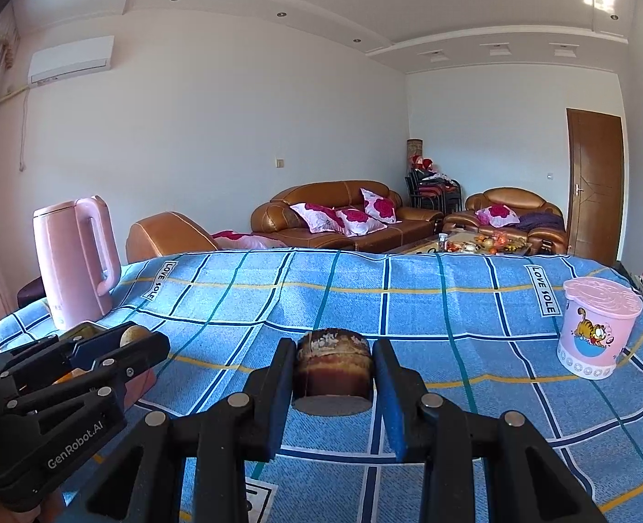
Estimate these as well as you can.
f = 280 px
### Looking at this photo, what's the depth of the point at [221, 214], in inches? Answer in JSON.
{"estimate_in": 96.5}

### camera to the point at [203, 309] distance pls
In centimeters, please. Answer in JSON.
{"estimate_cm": 38.3}

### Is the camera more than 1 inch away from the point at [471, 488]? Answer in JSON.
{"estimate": true}

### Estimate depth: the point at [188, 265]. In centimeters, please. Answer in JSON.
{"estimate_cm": 46.9}

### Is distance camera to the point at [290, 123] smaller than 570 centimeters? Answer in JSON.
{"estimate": true}

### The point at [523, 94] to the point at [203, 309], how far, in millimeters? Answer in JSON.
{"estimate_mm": 4478}

